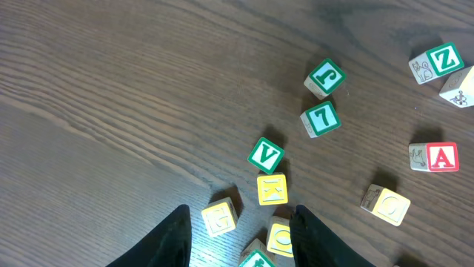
Would the yellow-edged block located at (219, 215) turn out too wide for fingers spreading to 2 centimeters?
Options: No | Yes
-> Yes
Can you confirm whether the yellow block located at (270, 182) is narrower than 5.7 centimeters?
Options: No | Yes
-> Yes
